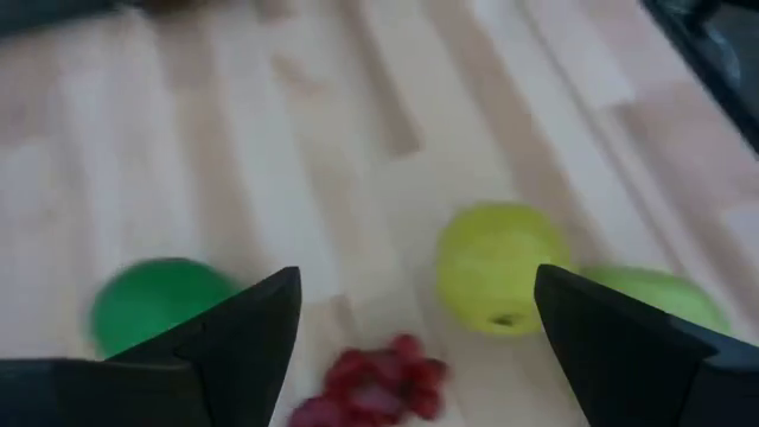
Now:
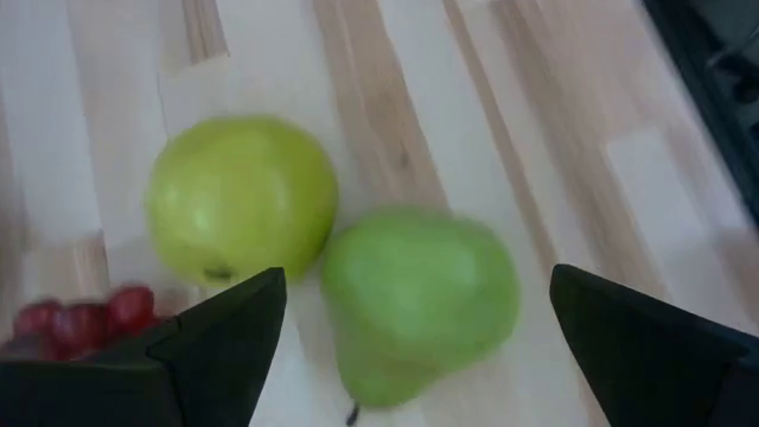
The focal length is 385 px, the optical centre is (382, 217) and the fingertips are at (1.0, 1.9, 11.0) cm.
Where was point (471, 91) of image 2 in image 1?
[615, 172]
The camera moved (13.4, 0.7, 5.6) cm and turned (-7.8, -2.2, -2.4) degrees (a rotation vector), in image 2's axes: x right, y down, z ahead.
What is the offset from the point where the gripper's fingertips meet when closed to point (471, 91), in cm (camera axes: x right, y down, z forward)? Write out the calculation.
In image 1: (615, 172)
Lens distortion: small
Corrected for the turn = (615, 172) rotated by (7.8, 2.2, 2.4) degrees = (645, 127)
Parallax in x = 645 - 471 = 174 px
Pixels from centre = 645 - 382 = 263 px
Depth = (focal length * move right - pixels from centre * move ahead) / parallax = (385 * 13.4 - 263 * 5.6) / 174 = (5159 - 1472.8) / 174 = 3686.2 / 174 = 21.2 cm
Right of the camera = (x - centre x) * depth / focal length = (471 - 382) * 21.2 / 385 = 4.9 cm
Down from the camera = (y - centre y) * depth / focal length = (91 - 217) * 21.2 / 385 = -6.9 cm
From the fingertips = (right, down, depth) - fingertips = (4.9, -6.9, 21.2) - (1.0, 1.9, 11.0) = (3.9, -8.8, 10.2) cm
Would closing now pinch that exact spot? no
